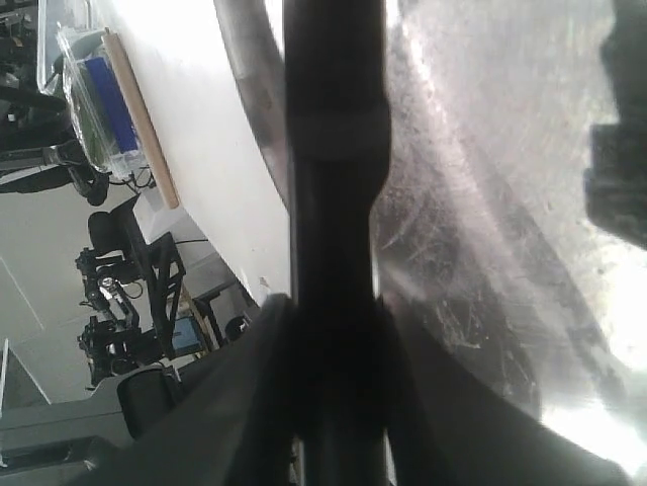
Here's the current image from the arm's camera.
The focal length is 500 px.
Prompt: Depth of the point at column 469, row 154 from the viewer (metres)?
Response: 0.151 m

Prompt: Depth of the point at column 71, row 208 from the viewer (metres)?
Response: 3.696 m

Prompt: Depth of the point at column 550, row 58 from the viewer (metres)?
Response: 0.115 m

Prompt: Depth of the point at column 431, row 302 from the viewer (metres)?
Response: 0.206 m

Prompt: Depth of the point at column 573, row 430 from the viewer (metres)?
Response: 0.156 m

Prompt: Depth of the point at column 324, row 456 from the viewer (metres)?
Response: 0.106 m

